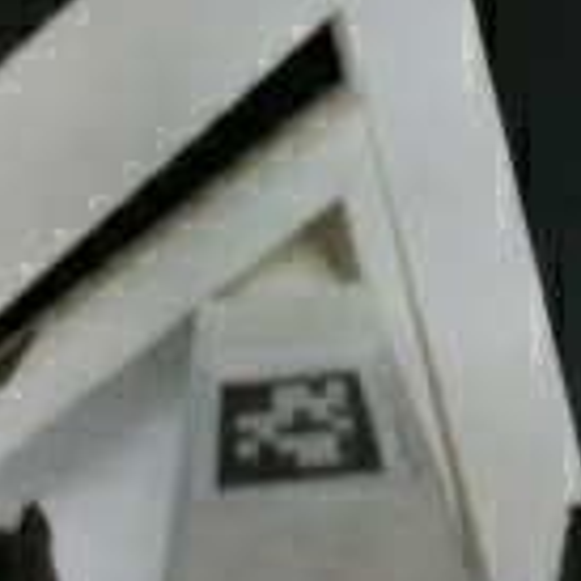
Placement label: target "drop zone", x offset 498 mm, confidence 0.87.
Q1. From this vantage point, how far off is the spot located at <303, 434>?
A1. 0.09 m, roughly.

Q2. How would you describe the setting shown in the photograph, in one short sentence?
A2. The setting is a close, blurry view of white and pale grey panels with dark areas behind them.

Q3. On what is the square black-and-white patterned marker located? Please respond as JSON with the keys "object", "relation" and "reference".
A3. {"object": "black-and-white patterned marker", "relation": "on", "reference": "pale grey surface"}

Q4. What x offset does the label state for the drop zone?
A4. 498 mm

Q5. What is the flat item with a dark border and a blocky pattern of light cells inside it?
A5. It is a fiducial marker, similar in appearance to an AprilTag or ArUco tag.

